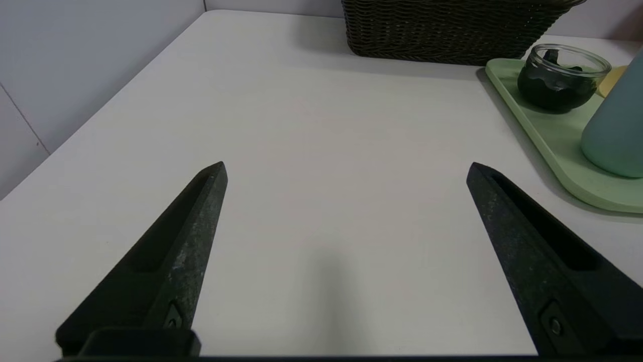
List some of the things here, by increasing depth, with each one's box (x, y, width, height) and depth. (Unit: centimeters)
1. blue cup: [581, 51, 62, 127]; 26.8 cm
2. green tray: [486, 59, 157, 154]; 32.0 cm
3. clear glass bowl: [517, 44, 94, 68]; 32.6 cm
4. dark wicker basket: [342, 0, 244, 65]; 39.7 cm
5. yellow object: [597, 65, 30, 33]; 42.0 cm

